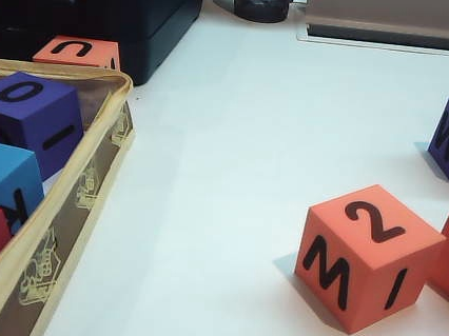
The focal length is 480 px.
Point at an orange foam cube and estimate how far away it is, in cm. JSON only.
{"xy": [368, 251], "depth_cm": 22.9}
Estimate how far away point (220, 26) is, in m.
0.603
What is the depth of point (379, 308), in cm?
25.2
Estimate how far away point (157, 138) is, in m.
0.387
